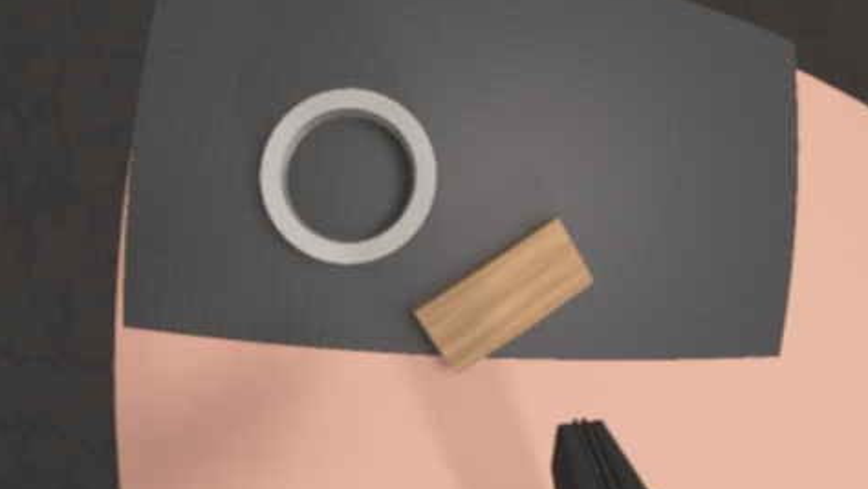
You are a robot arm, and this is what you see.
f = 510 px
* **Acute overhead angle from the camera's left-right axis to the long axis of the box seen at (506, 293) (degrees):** 32
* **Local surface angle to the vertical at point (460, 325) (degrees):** 90
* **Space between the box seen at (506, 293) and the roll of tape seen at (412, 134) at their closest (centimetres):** 4
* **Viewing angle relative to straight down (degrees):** 9
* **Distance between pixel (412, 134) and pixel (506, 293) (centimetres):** 11
